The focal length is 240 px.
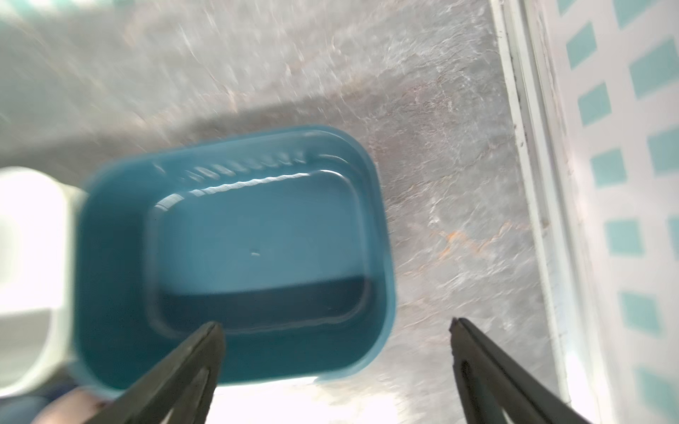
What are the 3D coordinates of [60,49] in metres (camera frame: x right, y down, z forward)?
(-0.352, -0.186, 0.304)

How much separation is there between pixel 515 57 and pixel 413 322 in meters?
0.27

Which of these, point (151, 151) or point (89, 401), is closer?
point (89, 401)

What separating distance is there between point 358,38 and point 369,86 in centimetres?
5.5

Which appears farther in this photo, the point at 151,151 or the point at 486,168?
the point at 151,151

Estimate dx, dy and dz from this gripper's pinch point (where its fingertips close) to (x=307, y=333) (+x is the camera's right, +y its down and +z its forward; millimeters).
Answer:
(-25, 58, 121)

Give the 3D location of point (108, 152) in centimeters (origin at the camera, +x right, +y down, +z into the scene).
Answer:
(-26.2, -5.7, 27.4)

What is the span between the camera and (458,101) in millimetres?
237

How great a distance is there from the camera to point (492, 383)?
6.7cm

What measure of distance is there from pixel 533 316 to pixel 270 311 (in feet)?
0.77

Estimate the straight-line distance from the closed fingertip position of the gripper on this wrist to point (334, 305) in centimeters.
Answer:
13.1

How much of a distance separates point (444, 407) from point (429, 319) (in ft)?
0.22

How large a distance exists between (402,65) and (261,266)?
241mm

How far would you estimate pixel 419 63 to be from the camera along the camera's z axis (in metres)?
0.25

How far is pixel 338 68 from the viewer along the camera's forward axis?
0.842 feet

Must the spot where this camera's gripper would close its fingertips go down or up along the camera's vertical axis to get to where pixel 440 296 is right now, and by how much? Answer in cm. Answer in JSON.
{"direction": "down", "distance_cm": 2.6}

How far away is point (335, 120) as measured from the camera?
24.8 centimetres

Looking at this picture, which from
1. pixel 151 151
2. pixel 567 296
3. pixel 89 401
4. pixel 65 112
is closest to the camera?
pixel 89 401

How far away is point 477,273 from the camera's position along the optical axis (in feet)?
0.70

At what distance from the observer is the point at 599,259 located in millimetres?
236

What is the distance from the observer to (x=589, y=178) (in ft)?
0.79

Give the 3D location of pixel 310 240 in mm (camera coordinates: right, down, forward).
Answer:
(-23, 32, 232)

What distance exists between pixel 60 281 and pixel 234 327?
0.14m

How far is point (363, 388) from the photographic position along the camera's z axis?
0.21m

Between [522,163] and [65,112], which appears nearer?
[522,163]

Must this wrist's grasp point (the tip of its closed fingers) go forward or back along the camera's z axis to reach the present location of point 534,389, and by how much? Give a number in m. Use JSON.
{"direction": "back", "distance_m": 0.040}

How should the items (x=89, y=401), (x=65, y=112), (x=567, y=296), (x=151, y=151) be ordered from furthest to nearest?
(x=65, y=112) > (x=151, y=151) > (x=567, y=296) > (x=89, y=401)
